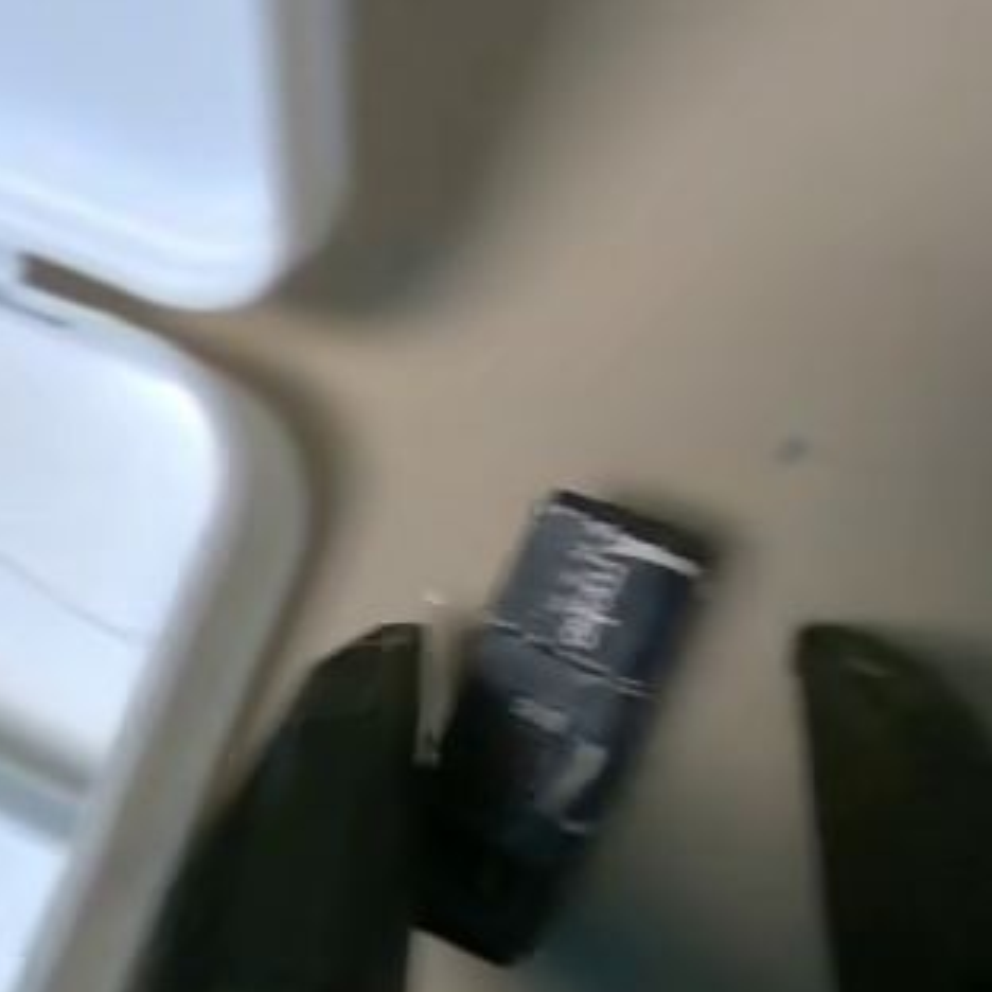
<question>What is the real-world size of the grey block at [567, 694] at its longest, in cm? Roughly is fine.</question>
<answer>4 cm</answer>
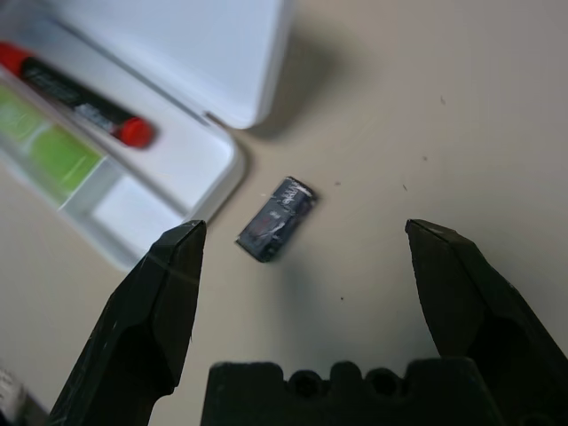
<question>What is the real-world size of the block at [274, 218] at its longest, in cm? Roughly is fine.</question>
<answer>4 cm</answer>
